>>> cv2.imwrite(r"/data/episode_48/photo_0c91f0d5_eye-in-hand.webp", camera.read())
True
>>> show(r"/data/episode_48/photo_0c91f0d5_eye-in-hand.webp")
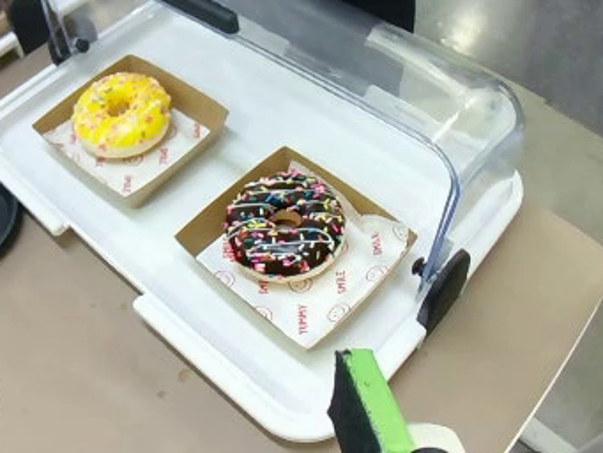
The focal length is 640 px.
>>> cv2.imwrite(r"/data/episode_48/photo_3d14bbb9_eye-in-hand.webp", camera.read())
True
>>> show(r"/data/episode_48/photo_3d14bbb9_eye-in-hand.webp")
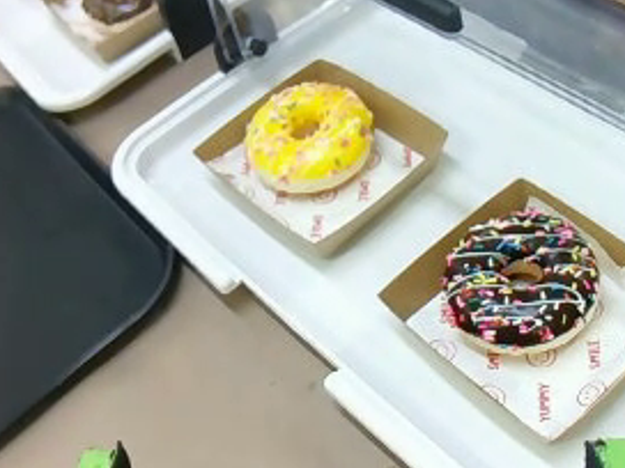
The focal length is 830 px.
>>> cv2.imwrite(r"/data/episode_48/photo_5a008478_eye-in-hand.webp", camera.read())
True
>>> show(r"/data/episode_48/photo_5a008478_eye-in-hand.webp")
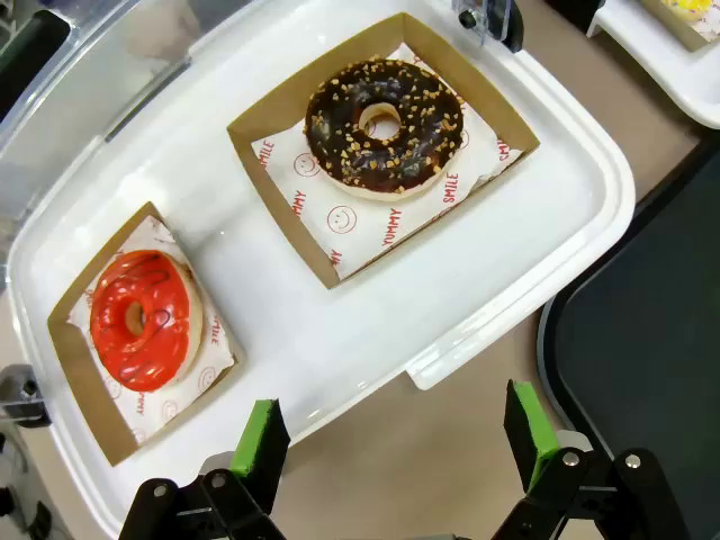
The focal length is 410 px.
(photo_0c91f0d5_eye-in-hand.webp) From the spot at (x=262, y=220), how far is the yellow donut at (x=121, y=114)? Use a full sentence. The real-world distance between the spot at (x=262, y=220) and the yellow donut at (x=121, y=114) is approximately 0.188 metres.
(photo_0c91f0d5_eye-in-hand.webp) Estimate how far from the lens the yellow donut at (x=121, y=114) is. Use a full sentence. The estimated depth of the yellow donut at (x=121, y=114) from the camera is 0.568 metres.
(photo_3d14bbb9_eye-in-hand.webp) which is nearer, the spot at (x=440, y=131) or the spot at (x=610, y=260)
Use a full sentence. Comparing the spot at (x=440, y=131) and the spot at (x=610, y=260), the smaller distance from the camera belongs to the spot at (x=610, y=260).
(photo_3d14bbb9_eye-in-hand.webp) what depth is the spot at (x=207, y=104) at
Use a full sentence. The spot at (x=207, y=104) lies at roughly 0.652 metres from the camera.
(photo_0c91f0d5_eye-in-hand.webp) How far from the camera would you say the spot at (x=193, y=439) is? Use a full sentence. The spot at (x=193, y=439) lies at roughly 0.433 metres from the camera.
